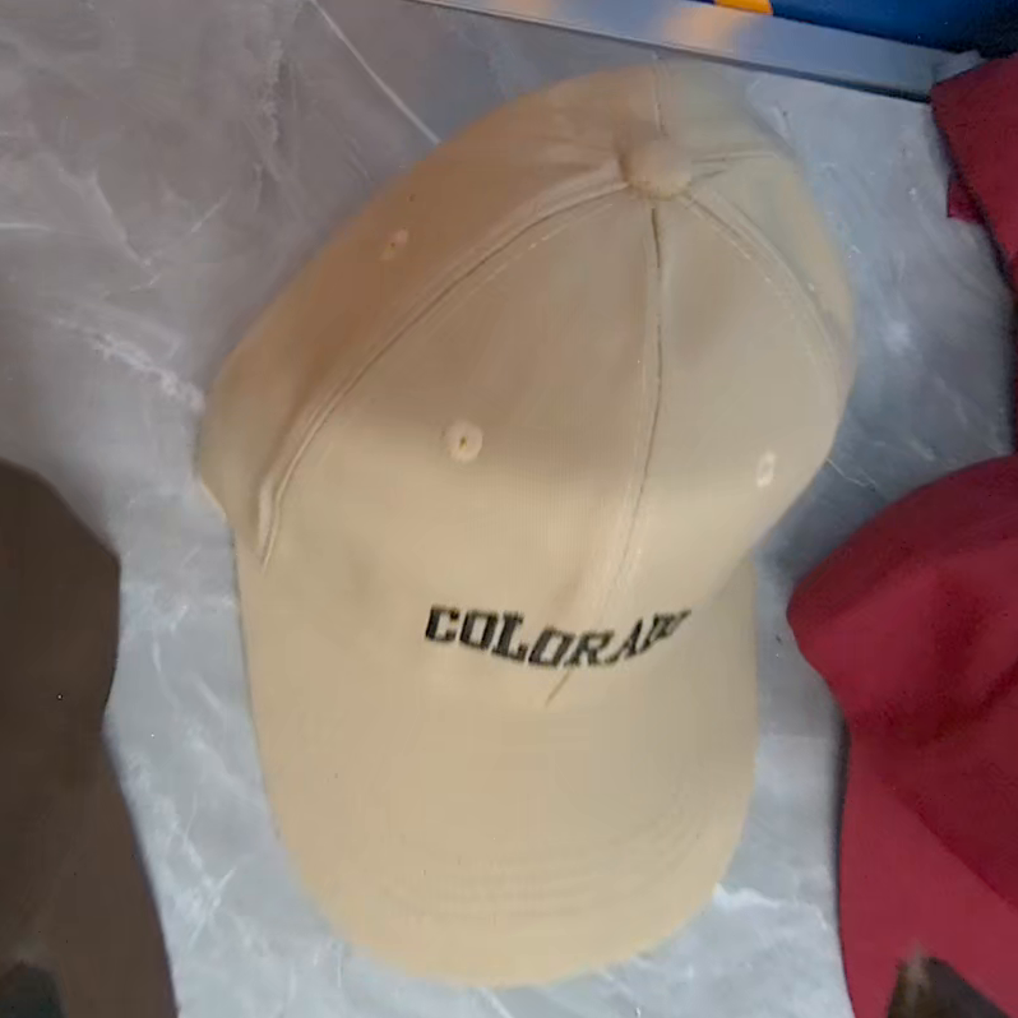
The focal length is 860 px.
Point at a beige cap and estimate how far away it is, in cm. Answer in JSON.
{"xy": [521, 419], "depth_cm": 19.6}
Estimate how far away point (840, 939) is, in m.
0.308
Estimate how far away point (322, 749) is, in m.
0.261
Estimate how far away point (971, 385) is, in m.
0.352
